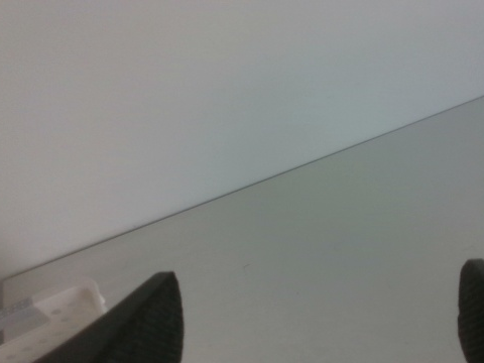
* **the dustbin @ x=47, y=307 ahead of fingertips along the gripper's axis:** 24.3 centimeters
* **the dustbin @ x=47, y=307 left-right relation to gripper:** left
